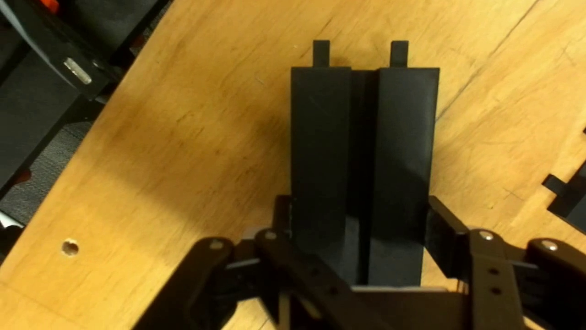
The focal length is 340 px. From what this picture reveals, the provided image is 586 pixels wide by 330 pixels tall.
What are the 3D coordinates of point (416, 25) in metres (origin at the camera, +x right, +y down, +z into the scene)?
(0.063, -0.072, 0.173)

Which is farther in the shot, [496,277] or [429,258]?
[429,258]

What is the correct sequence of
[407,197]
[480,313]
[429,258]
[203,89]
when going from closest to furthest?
[480,313]
[407,197]
[203,89]
[429,258]

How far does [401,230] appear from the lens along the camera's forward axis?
158 millimetres

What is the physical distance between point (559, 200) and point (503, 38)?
0.323 feet

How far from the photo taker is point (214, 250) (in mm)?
110

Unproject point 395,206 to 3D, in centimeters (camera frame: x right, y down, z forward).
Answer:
(4.7, 1.8, 15.5)

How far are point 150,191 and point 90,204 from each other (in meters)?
0.034

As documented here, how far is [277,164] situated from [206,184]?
4.1 centimetres

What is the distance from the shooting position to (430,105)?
0.144m

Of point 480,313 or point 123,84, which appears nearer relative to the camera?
point 480,313

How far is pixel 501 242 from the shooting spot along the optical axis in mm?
118

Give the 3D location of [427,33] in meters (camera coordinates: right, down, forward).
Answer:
(0.069, -0.069, 0.174)

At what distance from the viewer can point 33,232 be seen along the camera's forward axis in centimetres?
18.7

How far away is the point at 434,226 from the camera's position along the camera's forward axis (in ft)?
0.475

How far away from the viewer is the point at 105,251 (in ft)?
0.627

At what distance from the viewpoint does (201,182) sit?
0.185 meters

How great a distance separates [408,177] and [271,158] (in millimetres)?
72

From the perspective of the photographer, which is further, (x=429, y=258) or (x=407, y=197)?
(x=429, y=258)

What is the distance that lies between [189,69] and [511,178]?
188 millimetres

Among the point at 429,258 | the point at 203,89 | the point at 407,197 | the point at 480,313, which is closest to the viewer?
the point at 480,313

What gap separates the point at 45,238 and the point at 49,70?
0.132 m

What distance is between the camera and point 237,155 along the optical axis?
0.183 meters
